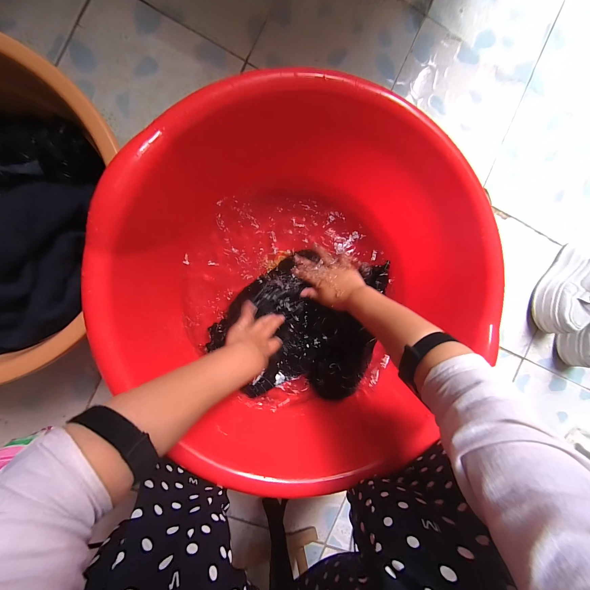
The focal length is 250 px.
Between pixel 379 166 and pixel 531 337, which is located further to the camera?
pixel 531 337

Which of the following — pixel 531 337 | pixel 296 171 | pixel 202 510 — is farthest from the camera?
pixel 531 337

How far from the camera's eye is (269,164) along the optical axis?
0.459m

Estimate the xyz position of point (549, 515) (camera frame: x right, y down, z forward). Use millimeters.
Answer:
(154, 134, 151)

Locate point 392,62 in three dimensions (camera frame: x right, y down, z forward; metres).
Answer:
(0.216, -0.517, 0.555)

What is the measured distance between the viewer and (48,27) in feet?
1.523

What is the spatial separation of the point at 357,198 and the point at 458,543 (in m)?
0.489

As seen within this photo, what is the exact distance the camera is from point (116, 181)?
0.287 meters

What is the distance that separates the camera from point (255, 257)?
500mm

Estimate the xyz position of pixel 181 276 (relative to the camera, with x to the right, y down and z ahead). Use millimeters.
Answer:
(-212, -34, 466)

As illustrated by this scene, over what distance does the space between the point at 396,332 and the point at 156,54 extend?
68.4cm

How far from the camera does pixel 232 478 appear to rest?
1.107 ft

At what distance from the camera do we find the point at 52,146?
1.223ft

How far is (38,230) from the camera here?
35.8 centimetres

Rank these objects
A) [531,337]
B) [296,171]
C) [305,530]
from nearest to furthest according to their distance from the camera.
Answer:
[296,171], [305,530], [531,337]

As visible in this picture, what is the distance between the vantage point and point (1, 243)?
0.337 metres

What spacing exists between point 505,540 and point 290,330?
38.8 centimetres

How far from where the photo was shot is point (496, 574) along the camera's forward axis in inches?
6.64

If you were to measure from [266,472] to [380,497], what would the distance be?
16.1 centimetres

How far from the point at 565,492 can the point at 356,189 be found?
0.465 metres

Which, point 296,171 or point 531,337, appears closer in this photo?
point 296,171

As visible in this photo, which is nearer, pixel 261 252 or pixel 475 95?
pixel 261 252

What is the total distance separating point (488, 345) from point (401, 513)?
27.2cm
